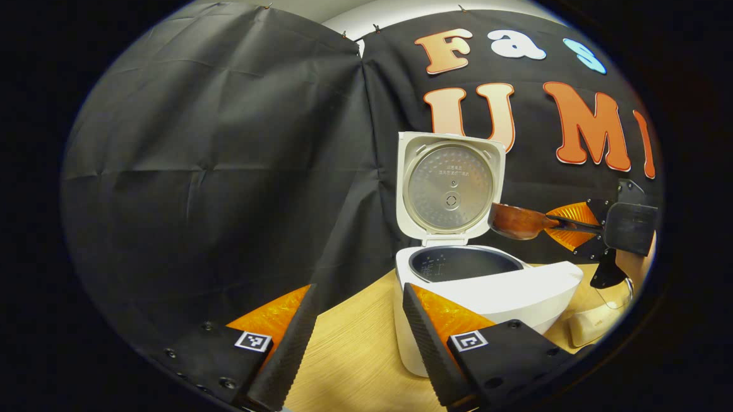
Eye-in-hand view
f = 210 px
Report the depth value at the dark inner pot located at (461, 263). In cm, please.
About 40.4 centimetres
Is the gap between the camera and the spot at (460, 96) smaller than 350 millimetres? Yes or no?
No
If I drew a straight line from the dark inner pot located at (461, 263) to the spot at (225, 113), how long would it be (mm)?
About 777 millimetres
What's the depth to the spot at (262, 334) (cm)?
About 6.9 centimetres
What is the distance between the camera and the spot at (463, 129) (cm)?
About 58.7 centimetres
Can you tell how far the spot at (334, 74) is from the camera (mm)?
About 745 millimetres
